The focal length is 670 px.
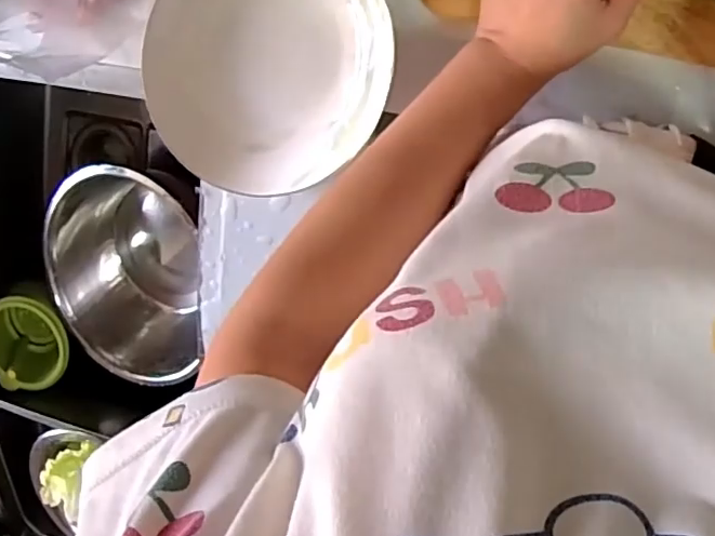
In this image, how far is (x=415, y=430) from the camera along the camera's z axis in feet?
0.648

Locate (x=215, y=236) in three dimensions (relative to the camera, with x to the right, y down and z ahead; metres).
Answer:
(-0.127, -0.026, 0.577)

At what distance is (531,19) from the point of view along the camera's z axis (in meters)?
0.380

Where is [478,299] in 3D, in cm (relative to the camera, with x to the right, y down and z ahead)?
(4.2, 1.1, 23.0)

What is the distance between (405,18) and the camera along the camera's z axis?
46.5cm

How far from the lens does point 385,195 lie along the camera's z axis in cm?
37.2

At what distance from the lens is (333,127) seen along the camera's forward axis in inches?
19.47

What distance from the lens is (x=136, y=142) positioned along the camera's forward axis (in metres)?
0.798

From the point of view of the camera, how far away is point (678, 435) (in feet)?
0.630

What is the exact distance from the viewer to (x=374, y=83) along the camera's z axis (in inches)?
18.19

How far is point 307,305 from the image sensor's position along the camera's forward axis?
348mm

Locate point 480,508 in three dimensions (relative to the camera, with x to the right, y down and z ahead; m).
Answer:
(0.031, 0.067, 0.177)
